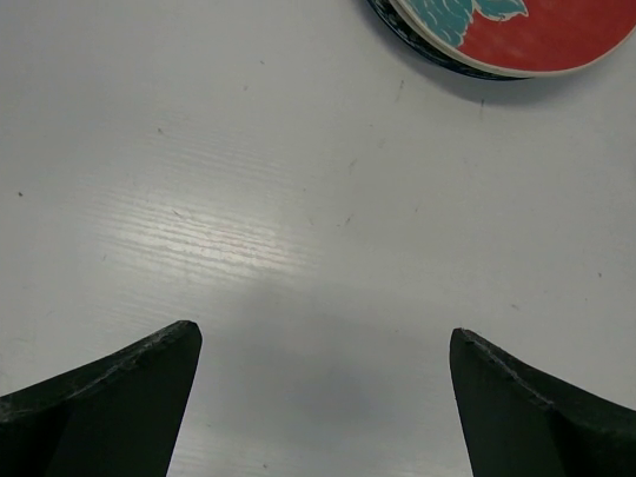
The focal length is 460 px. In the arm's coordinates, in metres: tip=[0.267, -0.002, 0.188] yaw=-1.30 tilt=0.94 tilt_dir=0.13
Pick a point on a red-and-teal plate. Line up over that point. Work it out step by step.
Red-and-teal plate: pixel (524, 38)
Going straight down, the gripper lands at: (286, 318)
Gap right in the picture: about 0.155 m
Gap up in the picture: about 0.189 m
Picture right, in the arm's axes = (cos(yaw), sin(yaw)) = (cos(-1.30), sin(-1.30)) = (0.267, -0.964)
Picture up, in the arm's axes = (-sin(yaw), cos(yaw)) = (0.964, 0.267)
Move = gap right * picture right + gap up * picture up = 0.155 * (0.267, -0.964) + 0.189 * (0.964, 0.267) = (0.224, -0.099) m
Goal = tip + move = (0.267, -0.002) + (0.224, -0.099) = (0.491, -0.101) m
Distance to move = sqrt(0.224^2 + (-0.099)^2) = 0.245 m
Lined up before moving (within 0.02 m)? 0.245 >= 0.02, so no
